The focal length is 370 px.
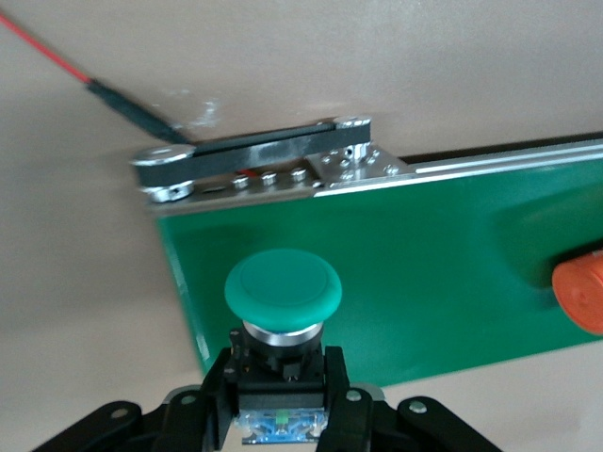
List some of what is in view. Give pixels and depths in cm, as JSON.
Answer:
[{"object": "green-capped button", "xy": [284, 289], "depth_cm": 13.0}]

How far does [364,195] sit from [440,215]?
4.8cm

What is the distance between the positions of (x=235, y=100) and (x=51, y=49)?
0.323 ft

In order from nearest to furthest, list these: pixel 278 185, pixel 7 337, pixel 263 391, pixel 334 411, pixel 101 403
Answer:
pixel 334 411 → pixel 263 391 → pixel 278 185 → pixel 7 337 → pixel 101 403

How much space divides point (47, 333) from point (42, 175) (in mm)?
124

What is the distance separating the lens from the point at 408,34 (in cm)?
22.4

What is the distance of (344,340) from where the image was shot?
22.7 cm

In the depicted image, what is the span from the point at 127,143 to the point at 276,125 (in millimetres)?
92

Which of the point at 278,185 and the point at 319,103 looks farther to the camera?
the point at 319,103

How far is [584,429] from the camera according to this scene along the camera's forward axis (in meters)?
0.481

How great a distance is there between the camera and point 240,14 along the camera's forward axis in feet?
0.665

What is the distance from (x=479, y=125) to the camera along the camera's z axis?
260mm

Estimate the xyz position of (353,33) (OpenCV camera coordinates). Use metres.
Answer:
(0.030, -0.118, 0.218)

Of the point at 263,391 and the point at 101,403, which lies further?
the point at 101,403

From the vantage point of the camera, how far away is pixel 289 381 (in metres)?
0.129

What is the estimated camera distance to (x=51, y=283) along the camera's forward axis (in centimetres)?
25.1

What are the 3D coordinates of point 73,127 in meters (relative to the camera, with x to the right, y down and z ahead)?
(-0.135, -0.060, 0.211)

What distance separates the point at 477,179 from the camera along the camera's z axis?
19.7 centimetres
